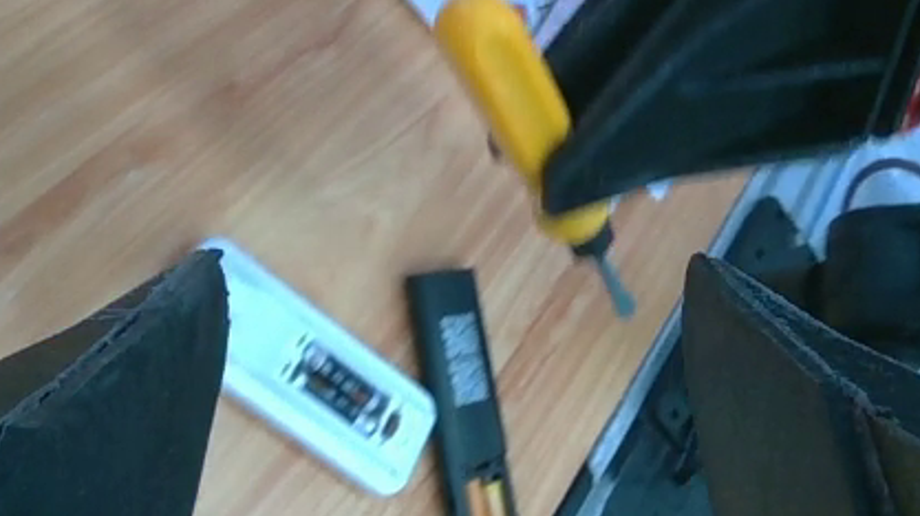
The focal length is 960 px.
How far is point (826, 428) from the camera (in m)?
0.091
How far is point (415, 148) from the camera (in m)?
0.483
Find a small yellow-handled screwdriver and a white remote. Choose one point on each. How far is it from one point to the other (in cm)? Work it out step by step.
Small yellow-handled screwdriver: pixel (493, 51), depth ~ 17.8 cm
White remote: pixel (303, 371), depth ~ 39.3 cm
Offset in the image plane ~ 12.9 cm
Depth offset = 39.3 - 17.8 = 21.5 cm
Straight-line distance = sqrt(offset in the image plane**2 + depth offset**2) = sqrt(12.9**2 + 21.5**2) = 25.1 cm
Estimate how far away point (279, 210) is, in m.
0.427
